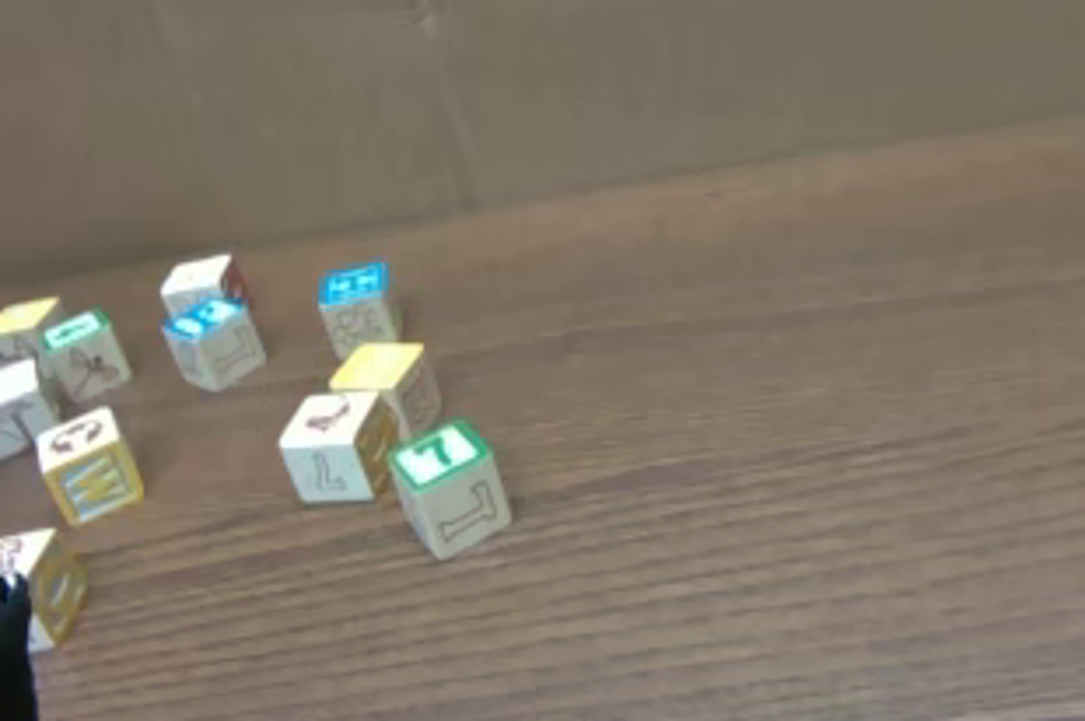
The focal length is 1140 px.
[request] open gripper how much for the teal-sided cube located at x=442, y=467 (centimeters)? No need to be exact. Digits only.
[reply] 3
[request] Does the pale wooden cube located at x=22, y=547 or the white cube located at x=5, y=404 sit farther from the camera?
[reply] white cube
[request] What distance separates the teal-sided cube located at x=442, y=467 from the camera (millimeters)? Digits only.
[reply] 383
